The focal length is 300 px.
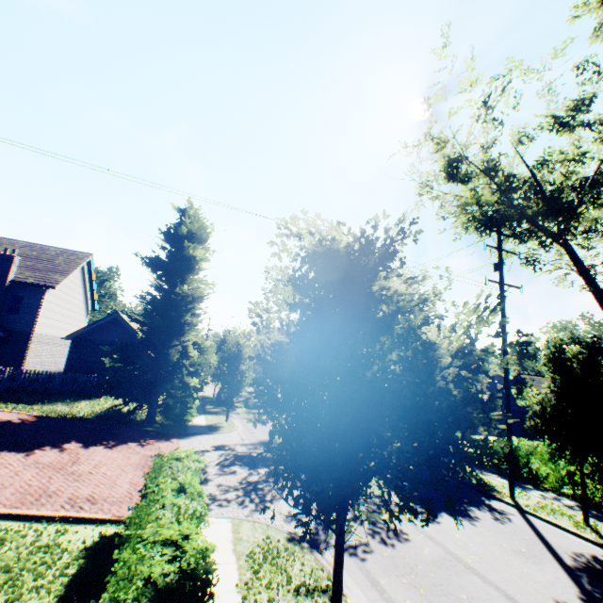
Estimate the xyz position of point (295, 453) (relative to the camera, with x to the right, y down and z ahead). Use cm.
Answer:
(-9, 235, 465)

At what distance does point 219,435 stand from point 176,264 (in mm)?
10638

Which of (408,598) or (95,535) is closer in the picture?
(408,598)

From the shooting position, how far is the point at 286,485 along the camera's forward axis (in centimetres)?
445

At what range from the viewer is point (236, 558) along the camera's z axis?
21.9 ft

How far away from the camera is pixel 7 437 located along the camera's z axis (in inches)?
450

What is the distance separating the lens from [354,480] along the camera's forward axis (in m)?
4.54

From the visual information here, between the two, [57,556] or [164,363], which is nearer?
[57,556]

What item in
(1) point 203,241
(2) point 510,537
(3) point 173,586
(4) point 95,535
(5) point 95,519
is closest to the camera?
(3) point 173,586

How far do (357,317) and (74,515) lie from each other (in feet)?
27.8

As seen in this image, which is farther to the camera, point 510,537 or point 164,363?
point 164,363

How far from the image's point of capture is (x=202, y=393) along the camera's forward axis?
129 feet

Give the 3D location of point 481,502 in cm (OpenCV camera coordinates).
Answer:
(699, 779, 1168)

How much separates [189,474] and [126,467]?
6.56 meters

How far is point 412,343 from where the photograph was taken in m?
5.10

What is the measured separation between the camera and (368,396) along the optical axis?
410 centimetres

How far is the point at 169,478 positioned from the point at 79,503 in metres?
3.47

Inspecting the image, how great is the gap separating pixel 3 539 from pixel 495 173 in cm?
2434

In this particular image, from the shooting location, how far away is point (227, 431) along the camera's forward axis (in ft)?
61.8

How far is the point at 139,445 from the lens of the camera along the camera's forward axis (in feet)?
45.6

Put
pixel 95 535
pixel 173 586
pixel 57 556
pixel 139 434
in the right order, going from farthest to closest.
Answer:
pixel 139 434 → pixel 95 535 → pixel 57 556 → pixel 173 586

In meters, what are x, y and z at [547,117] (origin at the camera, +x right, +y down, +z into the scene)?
(11.14, -8.33, 13.63)

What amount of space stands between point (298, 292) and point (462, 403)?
317 cm
